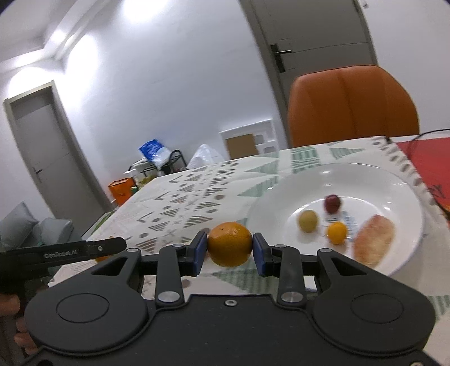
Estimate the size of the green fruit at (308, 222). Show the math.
Real size ≈ 2.8 cm
Endpoints: (308, 209), (308, 233)
Apparent size = 233 − 209 = 24 px
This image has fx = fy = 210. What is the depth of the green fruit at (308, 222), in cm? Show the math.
Depth = focal length × real size ÷ apparent size = 210 × 2.8 ÷ 24 = 24.5 cm
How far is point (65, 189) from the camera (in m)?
2.09
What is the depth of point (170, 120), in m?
1.88
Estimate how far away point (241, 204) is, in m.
0.34
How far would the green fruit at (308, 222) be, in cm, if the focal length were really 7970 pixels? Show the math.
Depth = focal length × real size ÷ apparent size = 7970 × 2.8 ÷ 24 = 929.8 cm
